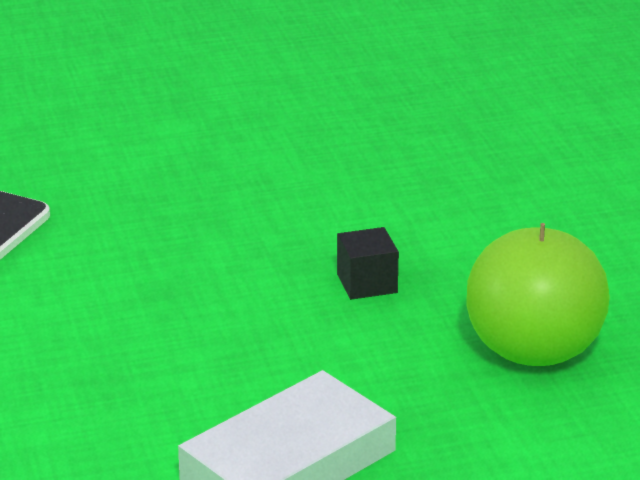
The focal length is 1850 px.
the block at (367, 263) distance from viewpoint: 42.3 inches
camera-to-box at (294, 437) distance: 36.7 inches
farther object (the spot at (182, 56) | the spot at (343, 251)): the spot at (182, 56)
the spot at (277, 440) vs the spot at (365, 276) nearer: the spot at (277, 440)
